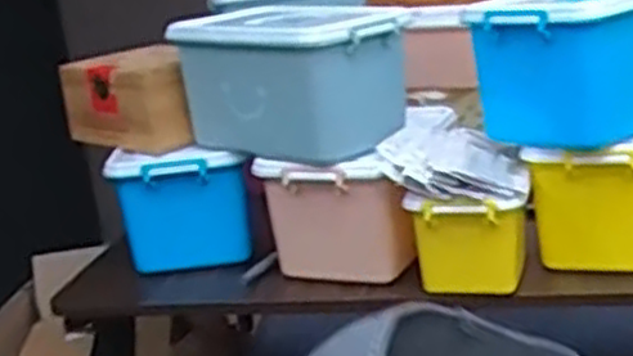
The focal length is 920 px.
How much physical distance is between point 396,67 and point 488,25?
202mm

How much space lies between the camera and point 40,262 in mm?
2670

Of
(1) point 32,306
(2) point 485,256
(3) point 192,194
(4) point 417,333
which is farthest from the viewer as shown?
(1) point 32,306

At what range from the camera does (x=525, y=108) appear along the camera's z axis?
1467 millimetres

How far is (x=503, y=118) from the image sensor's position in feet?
4.901

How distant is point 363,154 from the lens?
1.570 meters

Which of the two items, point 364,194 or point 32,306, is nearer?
point 364,194

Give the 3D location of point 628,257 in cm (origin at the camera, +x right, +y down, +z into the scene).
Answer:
(52.9, 13.6, 154.0)

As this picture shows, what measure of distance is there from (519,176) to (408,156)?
18.7cm

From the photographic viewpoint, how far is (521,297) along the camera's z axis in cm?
152.6

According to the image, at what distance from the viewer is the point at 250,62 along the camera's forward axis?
159.7cm

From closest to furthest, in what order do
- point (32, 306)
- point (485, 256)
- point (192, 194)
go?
1. point (485, 256)
2. point (192, 194)
3. point (32, 306)

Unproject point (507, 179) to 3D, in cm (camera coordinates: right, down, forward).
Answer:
(31.3, 0.2, 149.1)

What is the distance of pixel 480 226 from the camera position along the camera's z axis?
1.473m

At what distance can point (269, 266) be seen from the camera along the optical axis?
174.2 centimetres

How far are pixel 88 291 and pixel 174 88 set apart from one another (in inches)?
16.60

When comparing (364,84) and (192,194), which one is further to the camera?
(192,194)

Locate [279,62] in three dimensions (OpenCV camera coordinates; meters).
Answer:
(-0.062, -0.197, 1.564)

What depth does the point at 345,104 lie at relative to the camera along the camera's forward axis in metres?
1.535

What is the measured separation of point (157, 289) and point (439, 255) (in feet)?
1.851

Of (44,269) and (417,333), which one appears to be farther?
(44,269)

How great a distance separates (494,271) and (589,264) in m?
0.186

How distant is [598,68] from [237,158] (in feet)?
2.220
